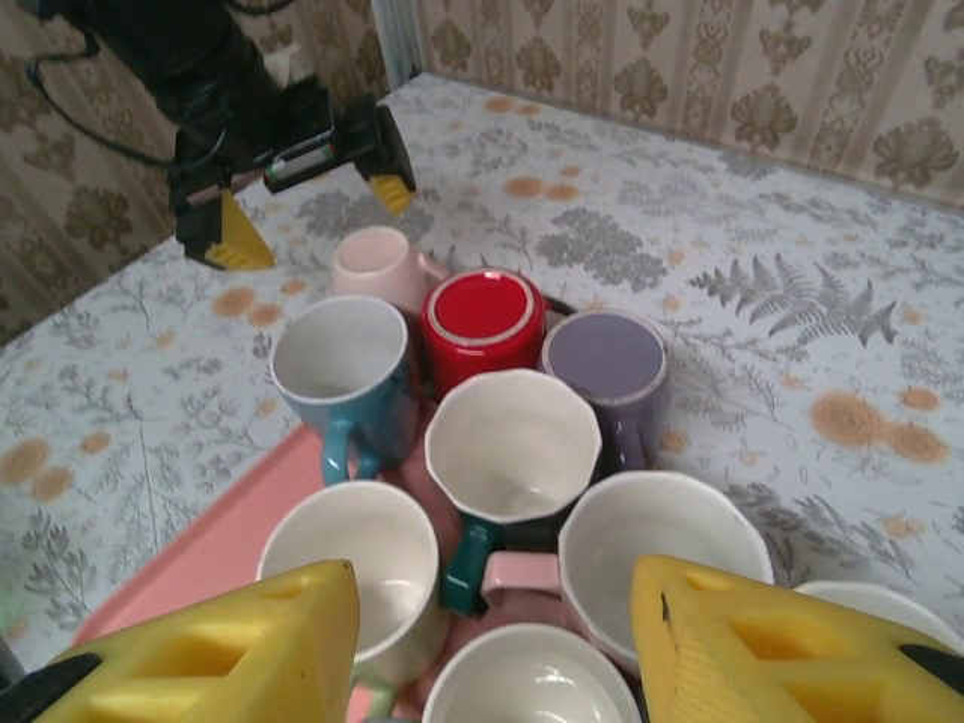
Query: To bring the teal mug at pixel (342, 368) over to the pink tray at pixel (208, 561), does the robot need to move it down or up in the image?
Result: down
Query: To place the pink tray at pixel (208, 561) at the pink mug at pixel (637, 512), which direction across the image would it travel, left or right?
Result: right
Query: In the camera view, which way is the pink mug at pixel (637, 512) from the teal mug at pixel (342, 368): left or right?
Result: right
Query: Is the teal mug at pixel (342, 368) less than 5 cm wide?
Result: no
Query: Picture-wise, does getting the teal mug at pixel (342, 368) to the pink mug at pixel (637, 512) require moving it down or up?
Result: down
